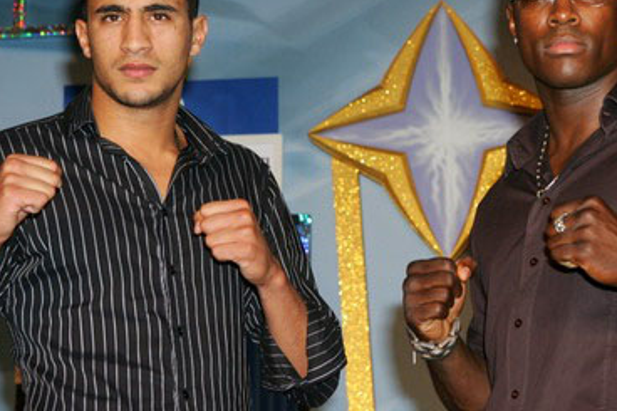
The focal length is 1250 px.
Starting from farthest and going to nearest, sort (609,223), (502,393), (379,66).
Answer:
(379,66)
(502,393)
(609,223)

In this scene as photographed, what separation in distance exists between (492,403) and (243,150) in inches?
30.1

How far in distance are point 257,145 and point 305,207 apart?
0.22m

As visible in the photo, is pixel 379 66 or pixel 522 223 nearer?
pixel 522 223

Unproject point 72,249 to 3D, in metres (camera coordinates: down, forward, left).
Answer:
(0.07, 2.12, 0.39)

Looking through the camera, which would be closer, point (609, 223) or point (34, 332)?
point (609, 223)

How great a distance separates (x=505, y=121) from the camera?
3.31 m

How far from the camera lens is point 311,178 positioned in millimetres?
3386

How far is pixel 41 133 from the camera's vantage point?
2.27 m

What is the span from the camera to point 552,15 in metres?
2.01

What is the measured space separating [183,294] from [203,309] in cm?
4

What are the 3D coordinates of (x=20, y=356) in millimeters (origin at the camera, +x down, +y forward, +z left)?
(249, 2108, 474)

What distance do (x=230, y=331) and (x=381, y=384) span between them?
3.78 feet

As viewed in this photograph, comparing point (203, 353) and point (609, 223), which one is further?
point (203, 353)

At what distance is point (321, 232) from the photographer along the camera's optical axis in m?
3.36

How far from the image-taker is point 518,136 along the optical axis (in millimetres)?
2241

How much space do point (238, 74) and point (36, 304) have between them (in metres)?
1.50

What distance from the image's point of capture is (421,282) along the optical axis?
6.41ft

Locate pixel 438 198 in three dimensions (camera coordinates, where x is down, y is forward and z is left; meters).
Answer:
(-0.02, 3.29, -0.34)

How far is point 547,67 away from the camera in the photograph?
6.61 feet

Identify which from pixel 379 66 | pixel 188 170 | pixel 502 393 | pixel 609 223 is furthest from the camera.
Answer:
pixel 379 66

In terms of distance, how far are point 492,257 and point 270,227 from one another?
460 mm

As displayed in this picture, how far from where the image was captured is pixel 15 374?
133 inches
